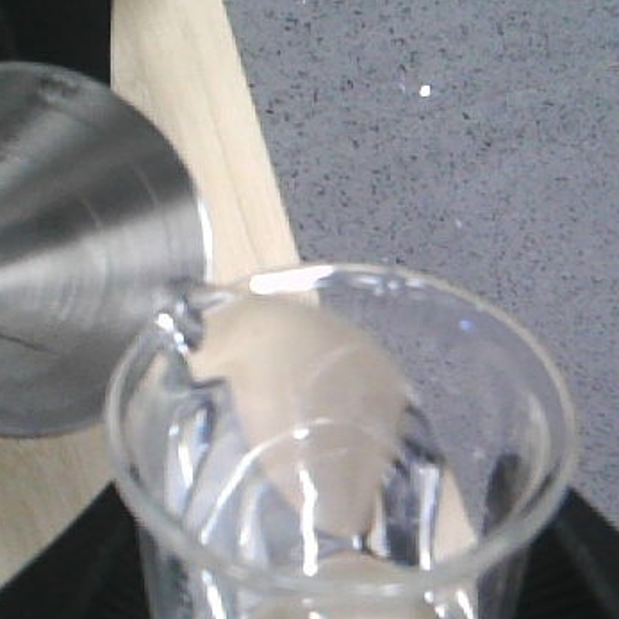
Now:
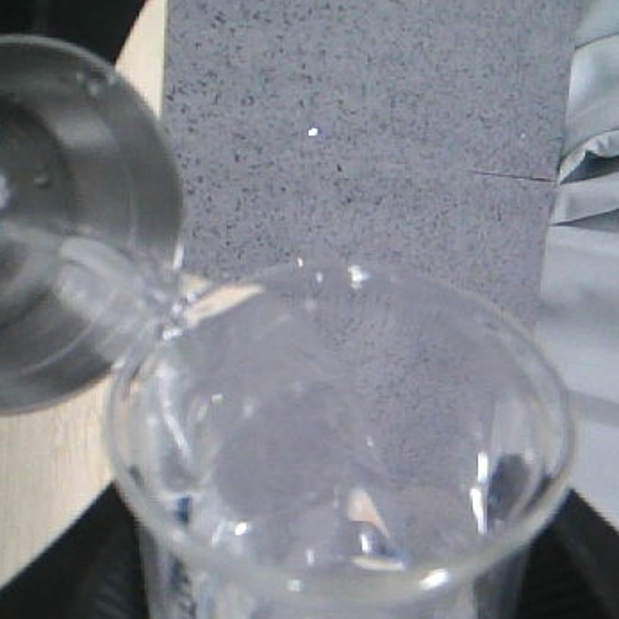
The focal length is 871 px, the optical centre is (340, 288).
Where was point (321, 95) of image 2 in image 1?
[421, 52]
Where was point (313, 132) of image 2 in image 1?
[425, 92]
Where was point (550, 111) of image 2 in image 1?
out of view
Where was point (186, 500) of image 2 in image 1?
moved
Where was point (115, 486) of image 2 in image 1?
on the gripper
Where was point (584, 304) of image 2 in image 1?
out of view
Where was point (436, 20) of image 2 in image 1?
out of view
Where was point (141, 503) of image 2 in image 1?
on the gripper
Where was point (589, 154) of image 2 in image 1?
out of view
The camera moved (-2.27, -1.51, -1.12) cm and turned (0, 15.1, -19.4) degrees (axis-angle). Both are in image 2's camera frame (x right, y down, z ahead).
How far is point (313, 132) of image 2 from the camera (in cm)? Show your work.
In image 1: (425, 92)
Lens distortion: small
Corrected for the turn = (425, 92) rotated by (0, -15.1, 19.4) degrees = (259, 93)
Shift in x = 259 - 313 = -54 px
Pixels from centre = 259 - 340 = -81 px
Depth = (focal length × move right - pixels from centre × move ahead) / shift = (871 × (-2.27) - (-81) × (-1.12)) / (-54) = (-1977.17 - 90.72) / (-54) = -2067.89 / (-54) = 38.3 cm
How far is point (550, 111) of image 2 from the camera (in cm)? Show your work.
In image 1: out of view, so can't triangulate
Estimated depth ≈ 53.7 cm
